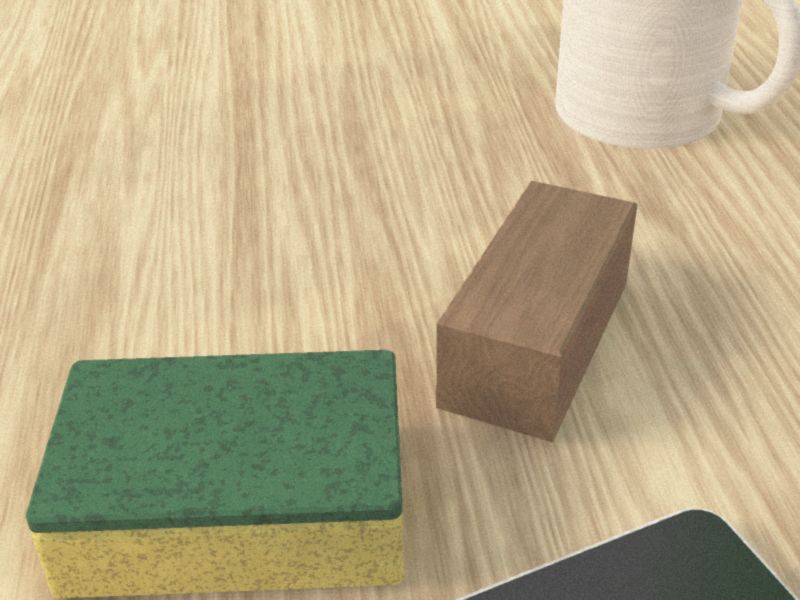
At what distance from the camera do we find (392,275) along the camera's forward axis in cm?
42.1

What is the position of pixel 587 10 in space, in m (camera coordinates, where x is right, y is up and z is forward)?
(0.081, 0.125, 0.471)

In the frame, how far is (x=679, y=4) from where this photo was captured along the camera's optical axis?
0.452 meters

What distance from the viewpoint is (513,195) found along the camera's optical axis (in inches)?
18.30

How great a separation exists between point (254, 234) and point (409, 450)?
138mm

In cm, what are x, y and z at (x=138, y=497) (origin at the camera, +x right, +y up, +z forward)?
(-6.9, -5.2, 28.8)

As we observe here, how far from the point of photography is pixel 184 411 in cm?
31.3

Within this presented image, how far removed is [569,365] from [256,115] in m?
0.246

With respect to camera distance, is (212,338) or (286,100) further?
(286,100)

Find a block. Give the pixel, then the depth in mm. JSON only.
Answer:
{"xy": [534, 310], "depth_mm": 341}

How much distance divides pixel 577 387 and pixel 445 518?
7.1cm

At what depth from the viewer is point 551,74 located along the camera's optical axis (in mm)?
554

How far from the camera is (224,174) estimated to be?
0.482 meters

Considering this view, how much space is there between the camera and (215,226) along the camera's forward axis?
450mm

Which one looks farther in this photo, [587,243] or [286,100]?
[286,100]

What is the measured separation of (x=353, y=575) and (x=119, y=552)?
0.208ft

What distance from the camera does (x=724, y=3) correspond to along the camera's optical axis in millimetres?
460

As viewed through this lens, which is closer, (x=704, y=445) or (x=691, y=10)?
(x=704, y=445)
